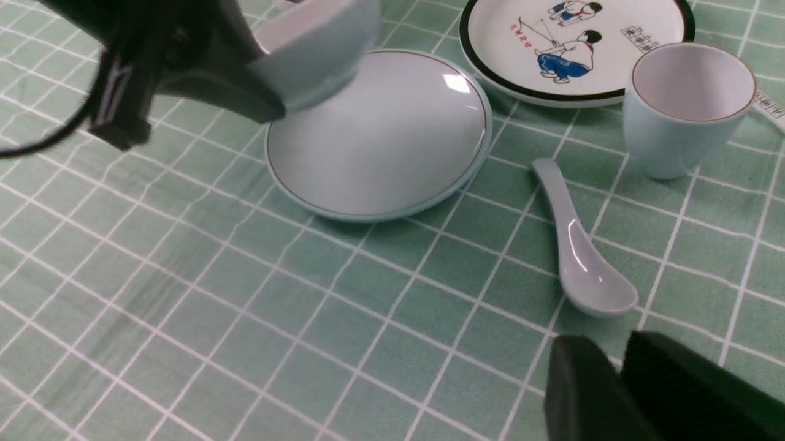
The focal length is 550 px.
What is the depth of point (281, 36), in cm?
30.4
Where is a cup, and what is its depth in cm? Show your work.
Location: (690, 95)
Opposite edges: (642, 55), (717, 148)
Size in the image = sqrt((717 - 642)^2 + (148 - 55)^2) = 119 px
Actual size ≈ 7.6 cm
Depth = focal length * actual size / size in the image = 550 * 7.6 / 119 = 35.1 cm
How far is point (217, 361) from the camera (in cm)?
37.3
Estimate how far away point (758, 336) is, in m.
0.336
